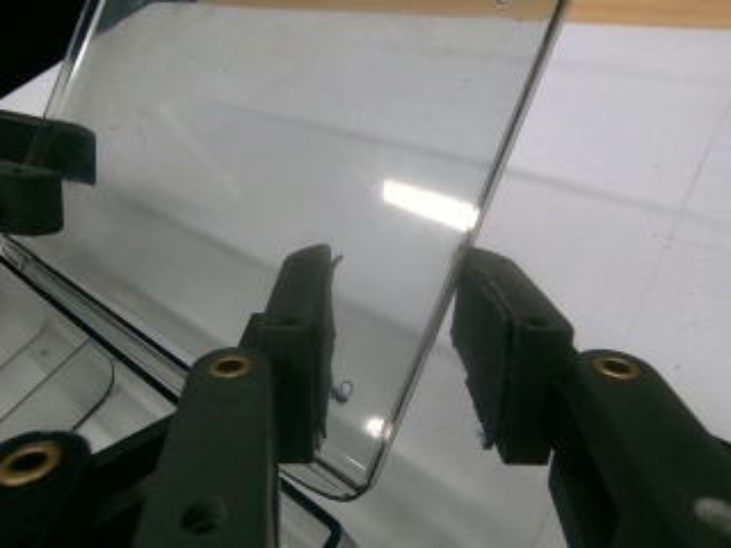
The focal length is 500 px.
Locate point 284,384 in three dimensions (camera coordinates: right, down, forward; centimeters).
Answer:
(-1.2, 1.7, 7.4)

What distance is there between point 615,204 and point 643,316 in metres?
0.053

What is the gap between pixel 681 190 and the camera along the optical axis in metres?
0.191

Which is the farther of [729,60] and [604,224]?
[729,60]

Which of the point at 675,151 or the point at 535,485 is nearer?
the point at 535,485

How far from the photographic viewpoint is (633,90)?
23.9 centimetres

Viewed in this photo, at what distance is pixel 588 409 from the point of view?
65 mm

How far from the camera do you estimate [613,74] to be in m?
0.251

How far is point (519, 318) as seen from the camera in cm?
7.4

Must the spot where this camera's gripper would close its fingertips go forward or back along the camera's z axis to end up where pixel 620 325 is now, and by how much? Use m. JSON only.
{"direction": "forward", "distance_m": 0.047}

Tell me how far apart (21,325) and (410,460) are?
18.0 cm

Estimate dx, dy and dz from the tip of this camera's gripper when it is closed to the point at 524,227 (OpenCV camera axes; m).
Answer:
(0.056, -0.025, 0.083)

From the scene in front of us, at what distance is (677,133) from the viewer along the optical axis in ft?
0.697

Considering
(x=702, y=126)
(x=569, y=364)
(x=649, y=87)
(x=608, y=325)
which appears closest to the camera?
(x=569, y=364)

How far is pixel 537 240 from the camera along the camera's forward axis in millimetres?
190

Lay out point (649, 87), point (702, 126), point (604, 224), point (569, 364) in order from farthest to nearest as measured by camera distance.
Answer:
point (649, 87) → point (702, 126) → point (604, 224) → point (569, 364)

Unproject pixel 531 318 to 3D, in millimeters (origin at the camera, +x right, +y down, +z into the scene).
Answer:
(24, 7, 74)

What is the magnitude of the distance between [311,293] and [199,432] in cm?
3.2

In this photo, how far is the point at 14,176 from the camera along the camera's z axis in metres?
0.155

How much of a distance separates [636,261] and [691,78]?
0.401 feet

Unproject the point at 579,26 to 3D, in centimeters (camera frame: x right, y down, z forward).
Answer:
(12.4, -14.4, 29.0)

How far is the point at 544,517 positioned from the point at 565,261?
89mm

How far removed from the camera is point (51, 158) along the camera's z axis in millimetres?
198

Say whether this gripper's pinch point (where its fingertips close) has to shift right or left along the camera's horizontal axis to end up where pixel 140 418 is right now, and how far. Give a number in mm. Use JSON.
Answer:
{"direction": "left", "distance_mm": 86}

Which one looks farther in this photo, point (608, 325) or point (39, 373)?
point (39, 373)

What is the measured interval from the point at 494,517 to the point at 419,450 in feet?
0.088

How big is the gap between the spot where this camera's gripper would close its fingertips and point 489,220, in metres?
0.104
